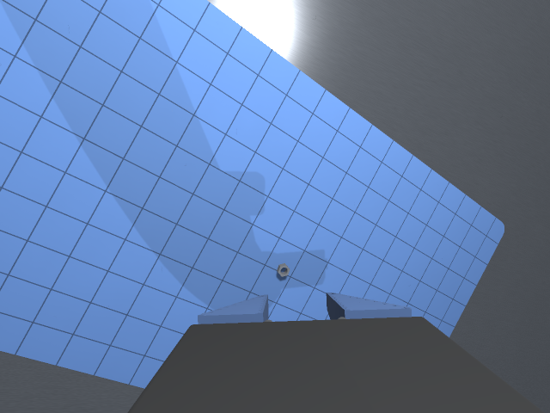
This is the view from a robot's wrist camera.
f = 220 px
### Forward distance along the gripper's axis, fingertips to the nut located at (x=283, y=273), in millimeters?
Looks like 114 millimeters.

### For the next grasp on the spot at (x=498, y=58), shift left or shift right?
My answer: right.

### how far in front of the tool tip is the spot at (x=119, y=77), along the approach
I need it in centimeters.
6 centimeters in the pointing direction.

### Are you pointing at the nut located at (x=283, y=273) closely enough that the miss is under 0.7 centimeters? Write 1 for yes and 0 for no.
0

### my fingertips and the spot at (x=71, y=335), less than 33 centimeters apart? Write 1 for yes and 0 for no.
1

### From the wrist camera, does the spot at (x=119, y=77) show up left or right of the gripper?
I'd say left.

